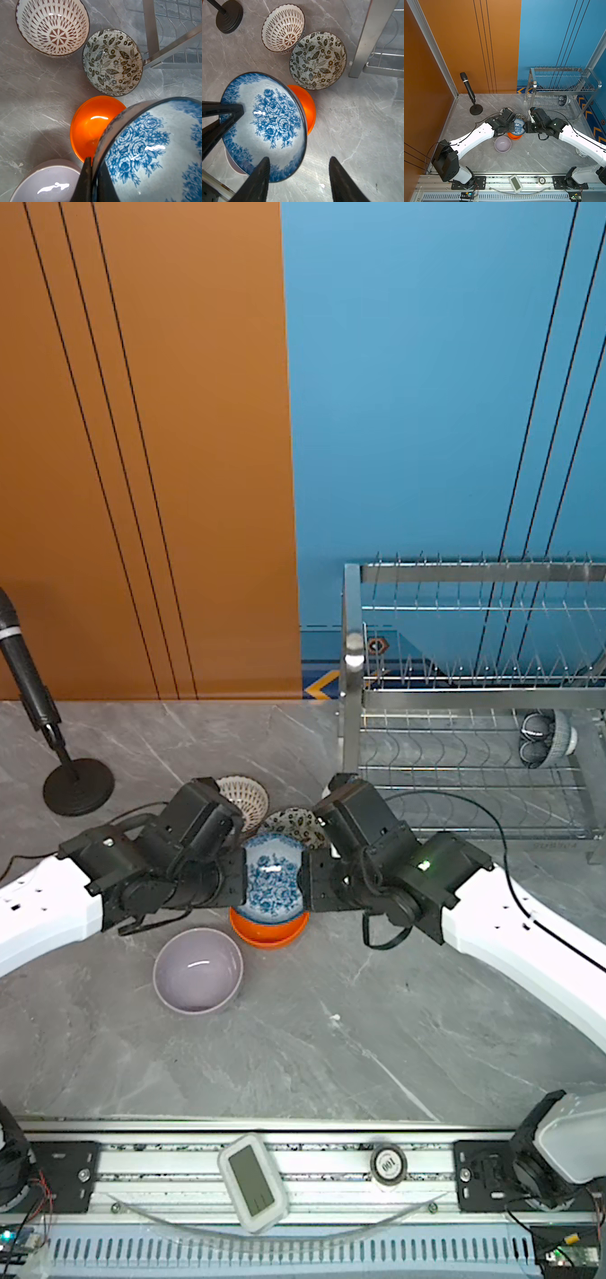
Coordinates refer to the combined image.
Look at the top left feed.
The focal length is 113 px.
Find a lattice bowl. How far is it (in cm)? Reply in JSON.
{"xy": [53, 28], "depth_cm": 22.3}
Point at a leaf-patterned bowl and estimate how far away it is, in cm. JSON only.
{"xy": [112, 63], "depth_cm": 25.1}
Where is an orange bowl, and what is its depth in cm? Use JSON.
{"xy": [91, 126], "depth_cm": 22.3}
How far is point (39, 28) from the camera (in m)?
0.211
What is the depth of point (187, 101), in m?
0.088
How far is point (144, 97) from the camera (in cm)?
27.8
